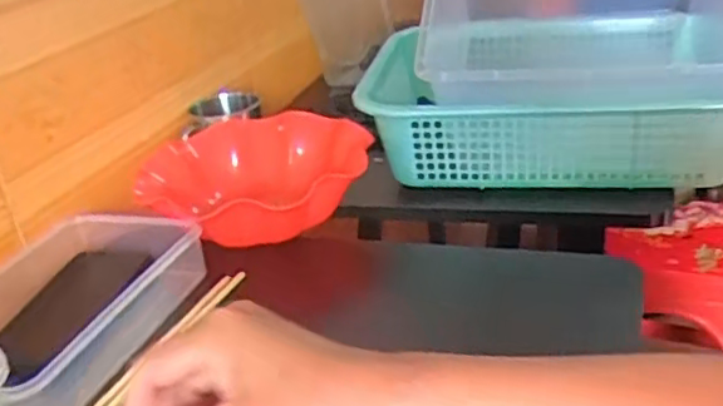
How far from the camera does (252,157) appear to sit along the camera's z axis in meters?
0.855

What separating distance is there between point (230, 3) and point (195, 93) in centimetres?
19.0

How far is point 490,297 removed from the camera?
71.1 cm

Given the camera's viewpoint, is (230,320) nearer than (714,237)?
Yes

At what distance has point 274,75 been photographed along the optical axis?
1.208 metres

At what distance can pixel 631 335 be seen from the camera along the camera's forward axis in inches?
26.98

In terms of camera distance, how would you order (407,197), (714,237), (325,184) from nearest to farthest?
(325,184) → (407,197) → (714,237)

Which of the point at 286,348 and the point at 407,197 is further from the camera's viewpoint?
the point at 407,197

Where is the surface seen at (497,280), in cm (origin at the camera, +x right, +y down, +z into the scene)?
(12.2, 6.9, 69.6)

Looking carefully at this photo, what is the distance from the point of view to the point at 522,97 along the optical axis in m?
0.683

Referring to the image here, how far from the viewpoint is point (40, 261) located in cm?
72.4

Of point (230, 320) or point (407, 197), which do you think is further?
point (407, 197)

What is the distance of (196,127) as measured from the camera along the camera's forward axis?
0.877 m

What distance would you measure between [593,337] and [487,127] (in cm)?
21.5

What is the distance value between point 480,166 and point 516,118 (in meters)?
0.069

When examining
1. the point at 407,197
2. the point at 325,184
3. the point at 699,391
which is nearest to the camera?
the point at 699,391

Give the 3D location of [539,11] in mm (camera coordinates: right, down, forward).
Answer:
(337, -363, 1469)

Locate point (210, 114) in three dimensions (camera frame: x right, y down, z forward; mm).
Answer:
(-175, -103, 897)

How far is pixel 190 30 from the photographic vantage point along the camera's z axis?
1.187 metres

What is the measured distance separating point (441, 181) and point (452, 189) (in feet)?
0.047

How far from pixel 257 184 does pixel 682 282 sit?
2.235 feet

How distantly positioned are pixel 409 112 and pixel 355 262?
15.3 centimetres

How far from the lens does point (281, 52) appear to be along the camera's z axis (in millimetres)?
1172
